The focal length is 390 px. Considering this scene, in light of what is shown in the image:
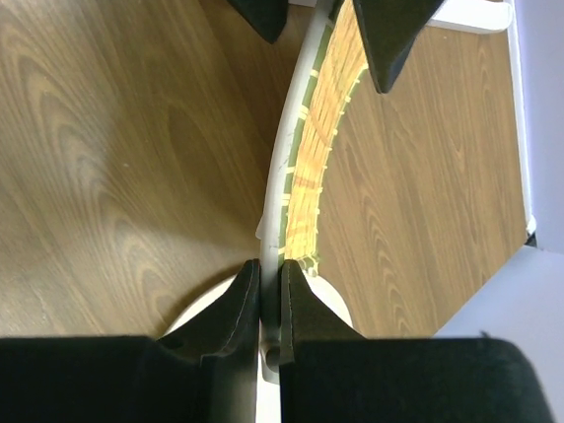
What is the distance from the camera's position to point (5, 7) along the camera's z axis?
21.5cm

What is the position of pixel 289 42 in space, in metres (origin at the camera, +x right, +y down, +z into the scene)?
(0.006, -0.137, 0.315)

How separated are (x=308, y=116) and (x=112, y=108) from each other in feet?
0.548

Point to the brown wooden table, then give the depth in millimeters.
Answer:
(99,148), 250 millimeters

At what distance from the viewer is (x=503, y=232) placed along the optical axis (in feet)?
1.816

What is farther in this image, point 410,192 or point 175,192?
point 410,192

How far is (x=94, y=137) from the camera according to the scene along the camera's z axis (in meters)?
0.247

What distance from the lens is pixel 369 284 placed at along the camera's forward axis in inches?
16.09

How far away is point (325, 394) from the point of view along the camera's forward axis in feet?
0.100

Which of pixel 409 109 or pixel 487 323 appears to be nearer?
pixel 409 109

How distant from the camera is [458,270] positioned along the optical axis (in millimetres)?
501

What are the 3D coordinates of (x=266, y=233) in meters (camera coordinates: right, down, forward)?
(-0.005, 0.008, 0.135)

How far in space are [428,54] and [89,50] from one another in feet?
1.085

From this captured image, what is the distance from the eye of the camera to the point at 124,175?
10.24 inches

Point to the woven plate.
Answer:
(316, 148)

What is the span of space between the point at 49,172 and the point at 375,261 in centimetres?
30.6

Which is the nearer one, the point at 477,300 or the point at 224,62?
the point at 224,62

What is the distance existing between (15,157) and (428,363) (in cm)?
26.0

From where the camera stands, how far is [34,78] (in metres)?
0.226
